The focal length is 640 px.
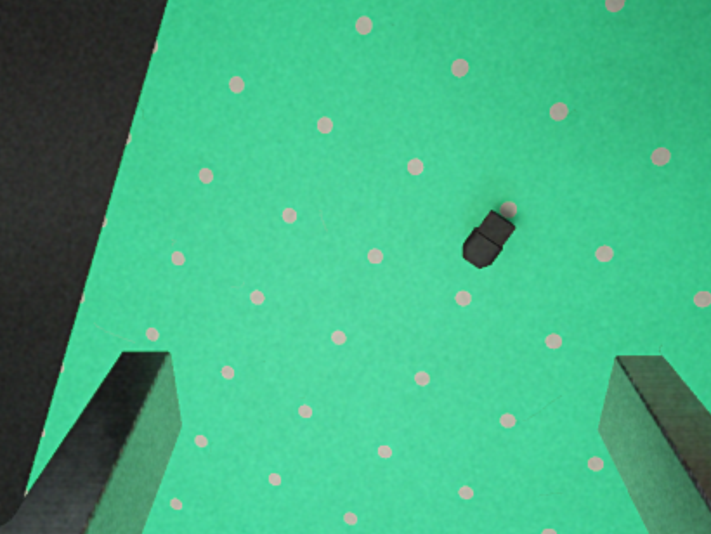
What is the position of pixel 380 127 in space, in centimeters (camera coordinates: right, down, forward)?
(1.4, -8.1, 37.2)

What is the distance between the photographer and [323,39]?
369 millimetres

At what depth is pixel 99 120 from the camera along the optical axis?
49.68 inches

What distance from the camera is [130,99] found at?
1.238 m

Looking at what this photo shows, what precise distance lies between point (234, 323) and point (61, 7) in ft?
3.529

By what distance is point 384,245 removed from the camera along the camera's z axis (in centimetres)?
38.7

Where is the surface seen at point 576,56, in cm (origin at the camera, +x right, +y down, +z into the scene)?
(11.7, -11.1, 34.2)

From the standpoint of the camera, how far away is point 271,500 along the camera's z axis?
1.462 ft

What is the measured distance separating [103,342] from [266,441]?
0.134m

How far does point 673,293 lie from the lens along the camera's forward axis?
358 millimetres

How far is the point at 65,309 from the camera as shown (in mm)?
1377

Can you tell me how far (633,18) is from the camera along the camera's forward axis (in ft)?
1.092
